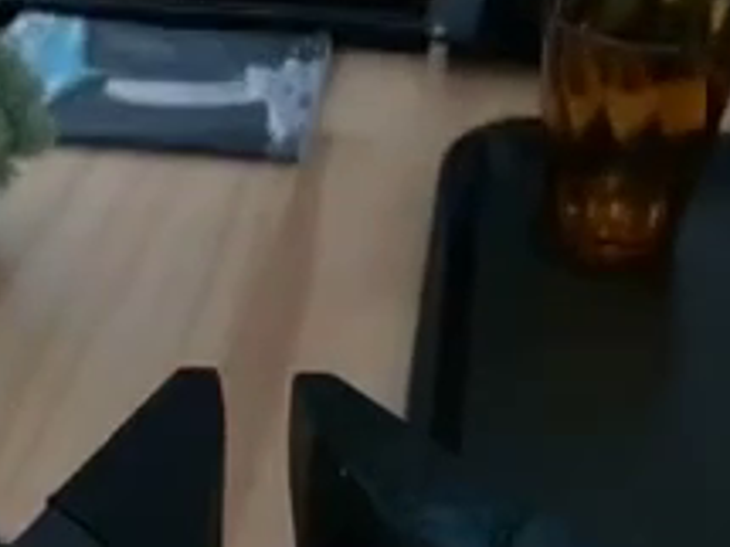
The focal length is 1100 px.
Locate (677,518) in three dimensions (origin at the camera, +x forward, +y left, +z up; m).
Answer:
(0.421, -0.109, -0.087)

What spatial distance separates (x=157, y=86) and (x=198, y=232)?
0.524 ft

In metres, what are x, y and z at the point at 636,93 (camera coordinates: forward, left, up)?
(0.490, -0.112, 0.076)

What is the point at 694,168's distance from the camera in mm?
523

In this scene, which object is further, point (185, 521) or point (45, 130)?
point (45, 130)

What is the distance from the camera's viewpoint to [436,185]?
22.14 inches

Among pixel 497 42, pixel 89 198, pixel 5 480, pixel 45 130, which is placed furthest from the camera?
pixel 497 42

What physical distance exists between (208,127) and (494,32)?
0.20 m

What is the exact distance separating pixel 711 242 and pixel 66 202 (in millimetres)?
322

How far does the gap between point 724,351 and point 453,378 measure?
0.12m

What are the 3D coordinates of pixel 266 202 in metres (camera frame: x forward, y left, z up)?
(0.578, 0.054, 0.037)

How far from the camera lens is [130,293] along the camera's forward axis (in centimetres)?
50.8

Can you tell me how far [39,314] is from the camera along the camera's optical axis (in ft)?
1.61

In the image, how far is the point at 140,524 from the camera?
0.233 feet

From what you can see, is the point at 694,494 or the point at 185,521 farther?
the point at 694,494

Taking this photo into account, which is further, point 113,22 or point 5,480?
point 113,22

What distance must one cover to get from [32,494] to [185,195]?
21.8 centimetres

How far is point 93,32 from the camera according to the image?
0.73 metres

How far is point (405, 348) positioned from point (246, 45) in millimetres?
310

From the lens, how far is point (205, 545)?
0.07 m

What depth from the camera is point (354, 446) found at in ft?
0.29

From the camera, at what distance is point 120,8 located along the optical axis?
2.485 feet

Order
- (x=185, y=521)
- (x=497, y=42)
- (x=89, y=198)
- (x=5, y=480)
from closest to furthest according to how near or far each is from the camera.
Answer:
(x=185, y=521) < (x=5, y=480) < (x=89, y=198) < (x=497, y=42)
